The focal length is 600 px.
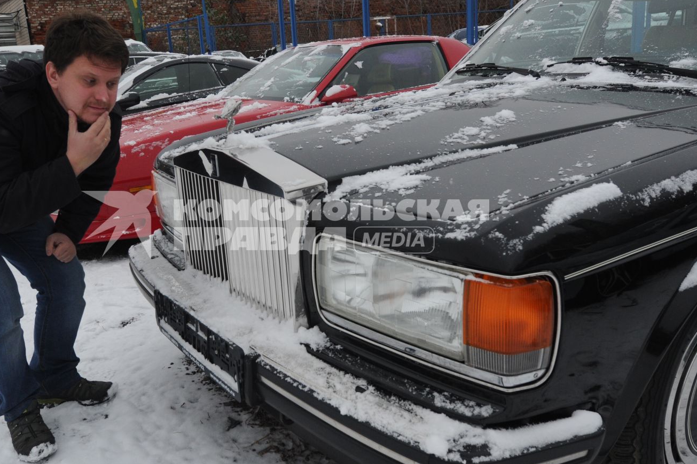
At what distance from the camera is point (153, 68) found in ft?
23.4

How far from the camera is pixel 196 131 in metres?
4.47

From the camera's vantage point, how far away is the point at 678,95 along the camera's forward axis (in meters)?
2.34

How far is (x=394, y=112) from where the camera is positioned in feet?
8.40

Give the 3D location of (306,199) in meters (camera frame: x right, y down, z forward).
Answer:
(-0.12, -0.09, 1.72)

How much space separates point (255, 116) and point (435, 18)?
18.8 m

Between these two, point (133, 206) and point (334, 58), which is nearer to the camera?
point (133, 206)

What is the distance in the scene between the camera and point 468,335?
4.85 feet

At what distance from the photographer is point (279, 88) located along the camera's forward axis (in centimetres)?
522

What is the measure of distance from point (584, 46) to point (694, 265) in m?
1.51

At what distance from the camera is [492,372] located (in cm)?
148

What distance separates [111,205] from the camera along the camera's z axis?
4.42m

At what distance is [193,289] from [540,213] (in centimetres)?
138

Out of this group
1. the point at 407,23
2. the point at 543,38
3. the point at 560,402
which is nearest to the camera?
the point at 560,402

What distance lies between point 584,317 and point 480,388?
295 mm

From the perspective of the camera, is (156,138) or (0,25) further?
(0,25)

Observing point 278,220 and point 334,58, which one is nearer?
point 278,220

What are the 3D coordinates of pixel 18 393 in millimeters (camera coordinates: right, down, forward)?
(-1383, 677, 2379)

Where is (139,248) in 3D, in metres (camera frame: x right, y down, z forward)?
(-1.00, 0.08, 2.78)

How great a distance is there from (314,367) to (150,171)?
303 cm

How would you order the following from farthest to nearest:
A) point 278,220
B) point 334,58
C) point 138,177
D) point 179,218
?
point 334,58, point 138,177, point 179,218, point 278,220

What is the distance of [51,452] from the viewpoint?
2.33 metres

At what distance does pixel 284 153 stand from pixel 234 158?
0.19 meters
